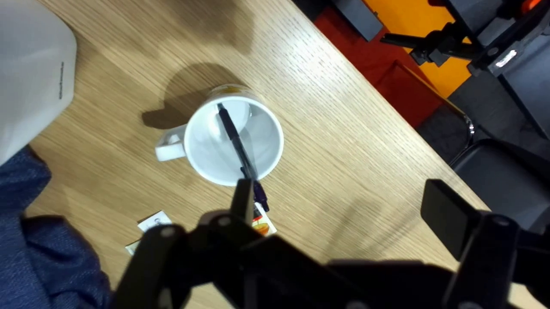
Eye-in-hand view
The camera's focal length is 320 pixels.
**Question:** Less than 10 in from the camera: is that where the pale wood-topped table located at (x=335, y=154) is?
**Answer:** No

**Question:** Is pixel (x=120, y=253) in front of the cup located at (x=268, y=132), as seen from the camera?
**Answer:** No

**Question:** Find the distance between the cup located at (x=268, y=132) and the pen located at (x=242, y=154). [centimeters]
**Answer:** Approximately 3.5 cm

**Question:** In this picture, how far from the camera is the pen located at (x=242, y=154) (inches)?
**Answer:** Approximately 12.7 in

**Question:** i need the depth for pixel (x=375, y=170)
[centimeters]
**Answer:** Approximately 44.0 cm

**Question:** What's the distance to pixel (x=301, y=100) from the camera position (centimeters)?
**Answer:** Approximately 37.7 cm

